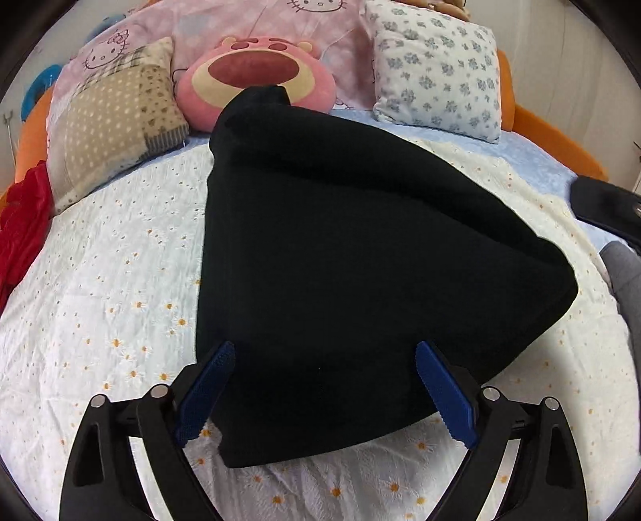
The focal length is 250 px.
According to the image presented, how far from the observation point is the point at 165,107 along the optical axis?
12.53 inches

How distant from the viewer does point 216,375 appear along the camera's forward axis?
88 millimetres

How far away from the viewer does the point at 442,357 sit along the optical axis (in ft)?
0.307

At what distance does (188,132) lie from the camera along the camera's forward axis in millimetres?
381

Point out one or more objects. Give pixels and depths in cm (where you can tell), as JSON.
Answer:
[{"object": "black garment", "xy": [360, 256], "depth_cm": 13.7}, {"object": "daisy sheet", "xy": [100, 300]}]

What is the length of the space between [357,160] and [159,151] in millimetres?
443

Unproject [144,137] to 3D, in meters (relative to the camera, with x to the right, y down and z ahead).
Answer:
(-0.337, -0.260, 0.316)

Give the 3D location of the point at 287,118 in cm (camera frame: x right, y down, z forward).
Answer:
(-2.5, -11.0, 14.6)

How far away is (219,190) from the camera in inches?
6.55

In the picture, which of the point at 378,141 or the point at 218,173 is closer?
the point at 378,141

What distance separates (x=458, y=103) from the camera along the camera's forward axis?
42.8cm

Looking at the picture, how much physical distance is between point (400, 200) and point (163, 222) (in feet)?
0.756

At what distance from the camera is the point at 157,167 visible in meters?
0.312

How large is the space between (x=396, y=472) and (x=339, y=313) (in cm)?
9.5

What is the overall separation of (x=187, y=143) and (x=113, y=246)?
12.78 inches

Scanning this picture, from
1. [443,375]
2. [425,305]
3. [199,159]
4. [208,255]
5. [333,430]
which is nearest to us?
[443,375]

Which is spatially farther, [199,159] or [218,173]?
[199,159]

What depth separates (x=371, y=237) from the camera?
14.2 cm
